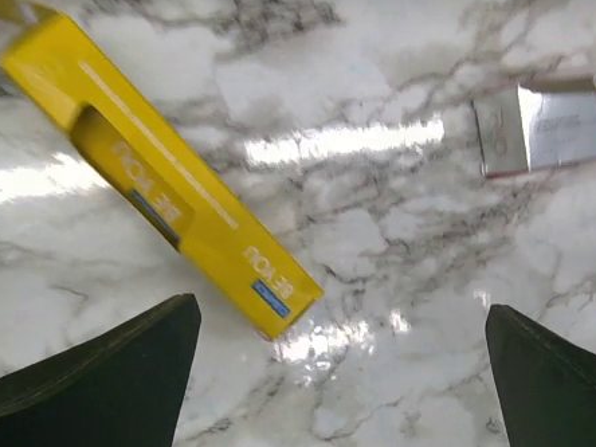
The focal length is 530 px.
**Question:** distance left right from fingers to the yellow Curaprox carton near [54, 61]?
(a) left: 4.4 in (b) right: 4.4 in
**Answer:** (a)

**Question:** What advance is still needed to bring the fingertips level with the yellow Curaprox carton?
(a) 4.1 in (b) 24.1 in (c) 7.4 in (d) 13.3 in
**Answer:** (a)

